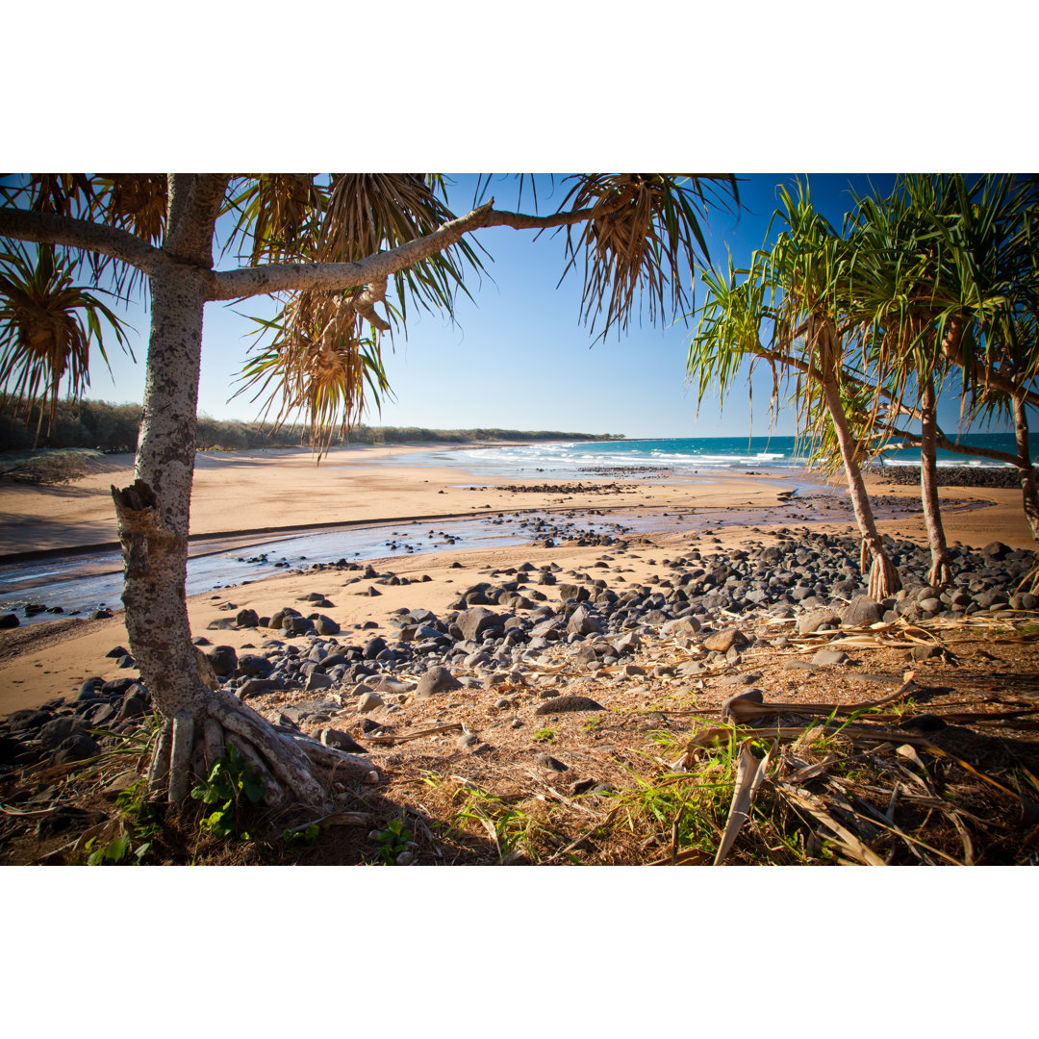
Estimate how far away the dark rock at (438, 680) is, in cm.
346.9
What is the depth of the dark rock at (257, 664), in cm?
398.0
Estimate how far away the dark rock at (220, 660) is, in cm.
395.9
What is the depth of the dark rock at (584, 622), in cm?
473.8
